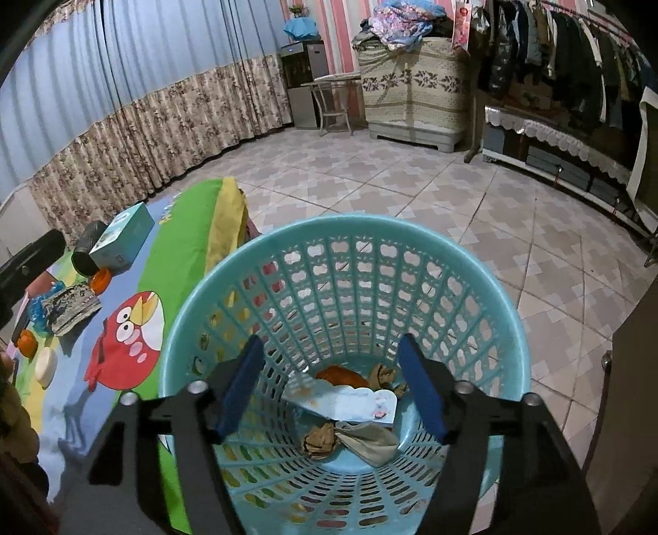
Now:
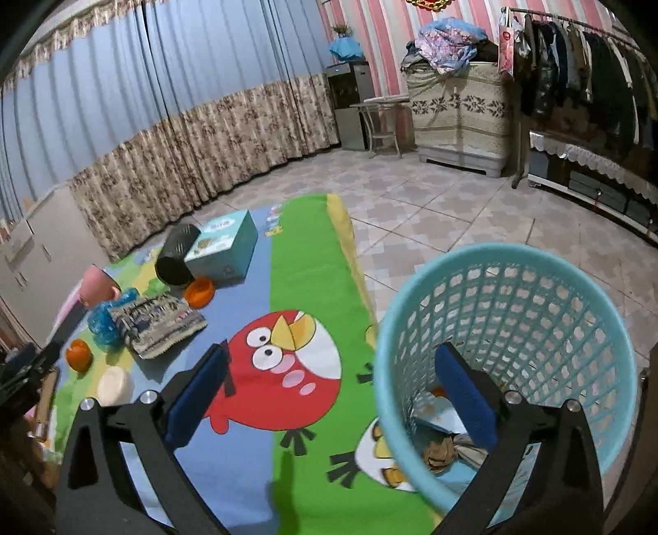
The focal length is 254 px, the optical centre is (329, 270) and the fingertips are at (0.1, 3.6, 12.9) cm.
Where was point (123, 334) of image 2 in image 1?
[47, 319]
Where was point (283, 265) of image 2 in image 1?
[159, 251]
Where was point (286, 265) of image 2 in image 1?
[161, 250]
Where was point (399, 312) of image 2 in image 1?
[202, 293]
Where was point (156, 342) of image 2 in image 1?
[65, 323]
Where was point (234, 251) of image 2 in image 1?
[122, 242]
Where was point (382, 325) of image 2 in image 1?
[184, 305]
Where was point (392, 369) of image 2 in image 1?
[182, 345]
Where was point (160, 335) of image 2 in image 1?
[68, 317]
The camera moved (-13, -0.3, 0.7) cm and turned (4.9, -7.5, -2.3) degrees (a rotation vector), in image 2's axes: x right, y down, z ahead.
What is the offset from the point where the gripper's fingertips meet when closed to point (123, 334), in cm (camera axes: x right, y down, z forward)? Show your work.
In image 1: (47, 319)
Lens distortion: too large to triangulate
Estimated depth ~ 19.2 cm
Right of the camera ~ -21.4 cm
Down from the camera ~ 6.7 cm
From the fingertips = (right, down, depth) - fingertips = (-21.4, 6.7, 19.2) - (0.1, 3.6, 12.9) = (-21.5, 3.1, 6.3) cm
Would closing now pinch that exact spot? no
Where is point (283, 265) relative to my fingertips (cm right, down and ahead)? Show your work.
In image 1: (159, 251)
Lens distortion: too large to triangulate
Estimated depth ~ 29.7 cm
Right of the camera = (x - centre x) * depth / focal length = (283 - 329) * 29.7 / 254 = -5.4 cm
Down from the camera = (y - centre y) * depth / focal length = (265 - 270) * 29.7 / 254 = -0.6 cm
From the fingertips = (right, down, depth) - fingertips = (-5.4, -0.6, 29.7) - (0.1, 3.6, 12.9) = (-5.5, -4.2, 16.8) cm
Would closing now pinch that exact spot? no
